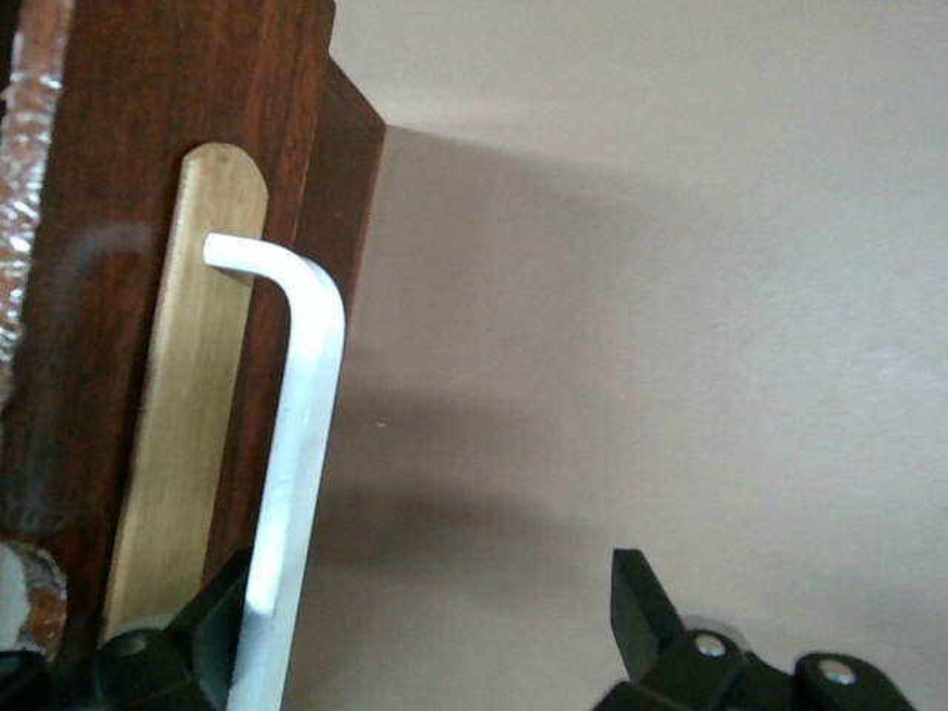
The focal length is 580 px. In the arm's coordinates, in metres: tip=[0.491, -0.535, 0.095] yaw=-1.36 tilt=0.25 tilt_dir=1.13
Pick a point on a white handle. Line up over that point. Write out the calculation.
White handle: at (317, 322)
Spot straight below the gripper: (503, 507)
Gap right in the image ≈ -0.010 m
Gap up in the image ≈ 0.068 m
Image right, in the arm's axes = (cos(yaw), sin(yaw)) = (cos(-1.36), sin(-1.36)) = (0.209, -0.978)
Image up, in the arm's axes = (-sin(yaw), cos(yaw)) = (0.978, 0.209)
Move = gap right × image right + gap up × image up = -0.010 × (0.209, -0.978) + 0.068 × (0.978, 0.209) = (0.064, 0.024) m
New position = tip + move = (0.491, -0.535) + (0.064, 0.024) = (0.555, -0.511) m
Distance to move = √(0.064² + 0.024²) = 0.068 m
Lined up already (within 0.02 m)? 0.068 ≥ 0.02, so no
